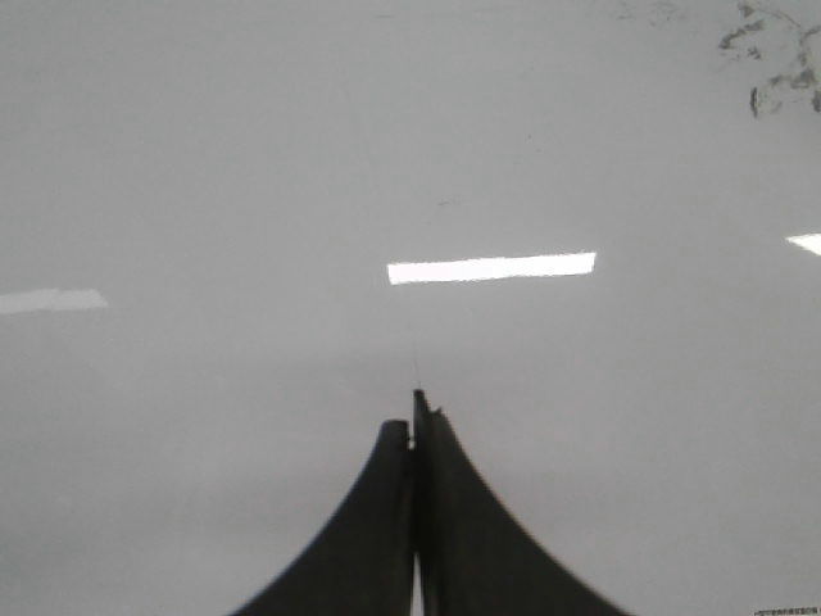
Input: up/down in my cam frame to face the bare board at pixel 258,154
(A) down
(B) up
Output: (B) up
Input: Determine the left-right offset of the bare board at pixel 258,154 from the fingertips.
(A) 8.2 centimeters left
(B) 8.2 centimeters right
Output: (A) 8.2 centimeters left
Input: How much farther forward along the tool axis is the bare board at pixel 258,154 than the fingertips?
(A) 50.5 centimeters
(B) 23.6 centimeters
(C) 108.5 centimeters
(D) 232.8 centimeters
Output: (B) 23.6 centimeters
